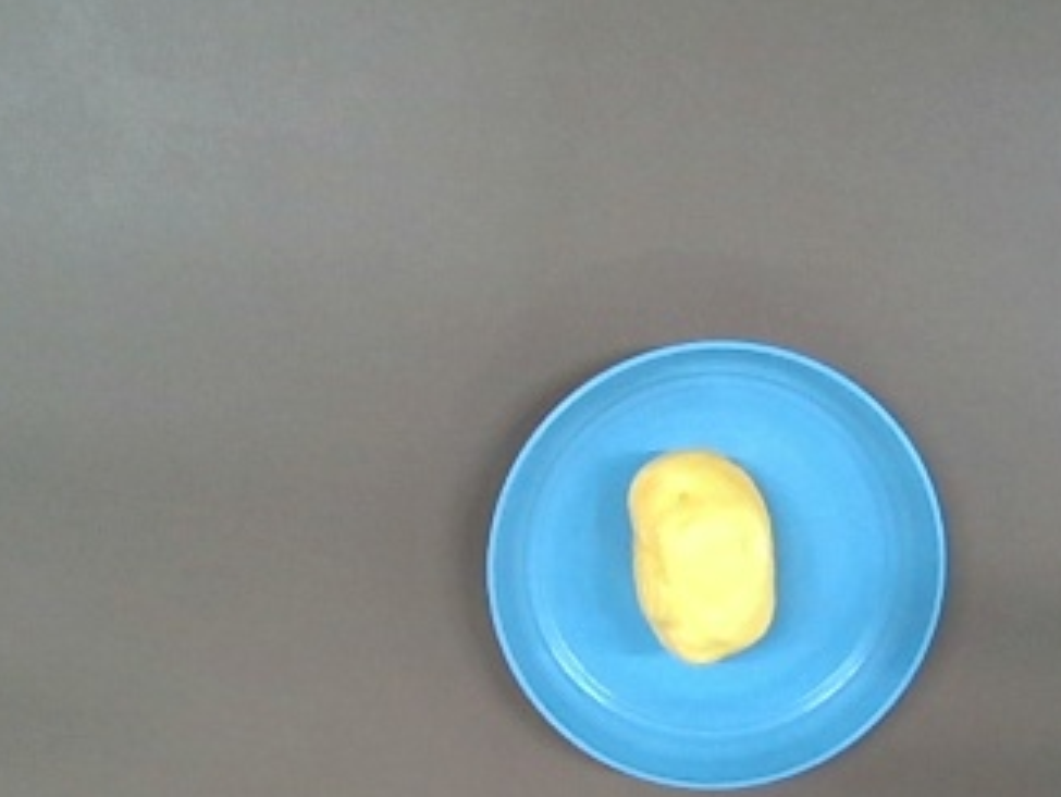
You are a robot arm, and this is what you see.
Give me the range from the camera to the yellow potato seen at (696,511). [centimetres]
51.8 centimetres
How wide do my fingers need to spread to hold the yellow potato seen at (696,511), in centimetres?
5.8 centimetres
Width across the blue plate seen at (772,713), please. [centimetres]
19.8 centimetres
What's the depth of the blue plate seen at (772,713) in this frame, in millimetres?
575 millimetres
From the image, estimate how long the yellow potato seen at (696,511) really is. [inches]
3.5 inches
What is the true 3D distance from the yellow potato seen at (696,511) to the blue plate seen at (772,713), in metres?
0.112 metres
